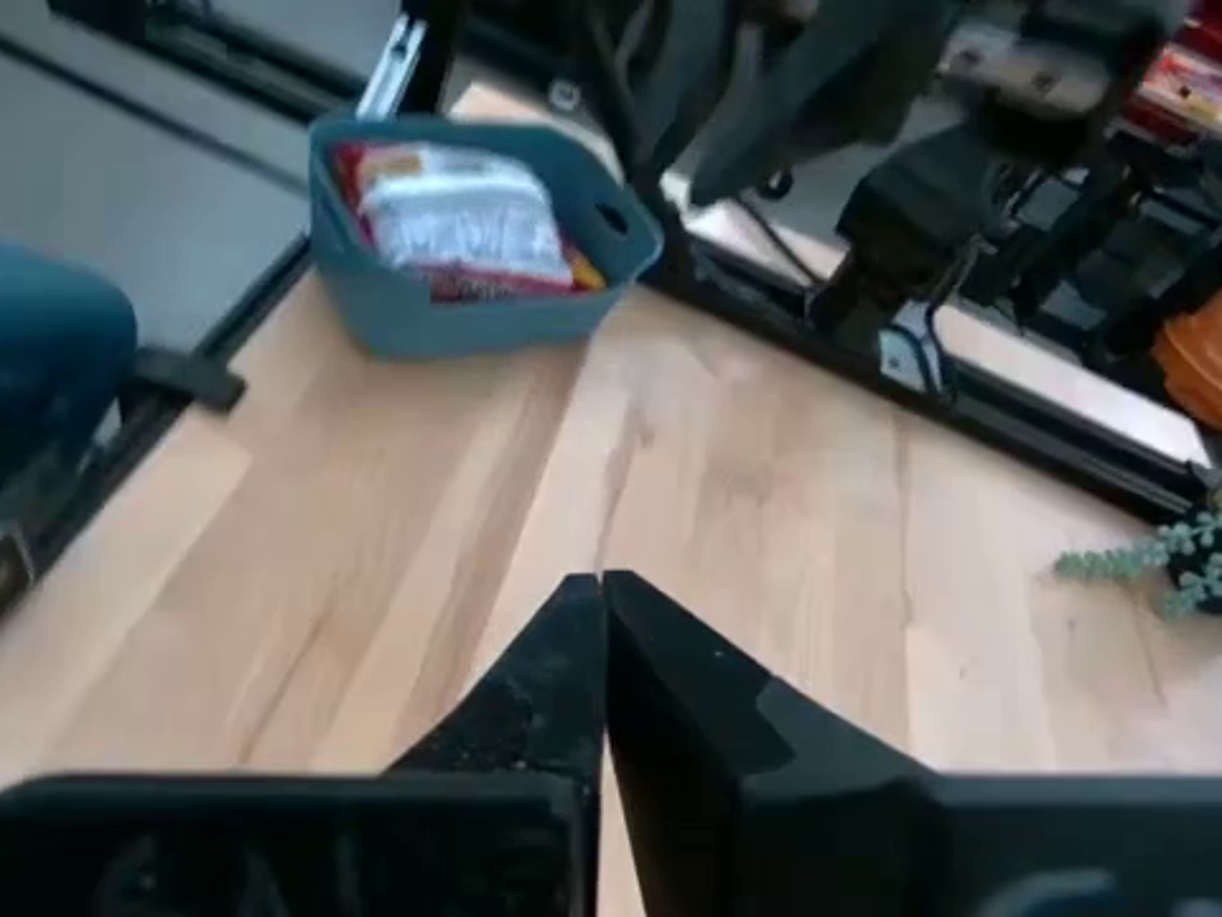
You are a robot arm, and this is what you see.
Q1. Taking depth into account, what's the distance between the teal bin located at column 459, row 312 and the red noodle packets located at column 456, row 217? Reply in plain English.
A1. Best guess: 5.6 centimeters.

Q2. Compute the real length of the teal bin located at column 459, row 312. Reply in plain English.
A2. About 21.5 centimeters.

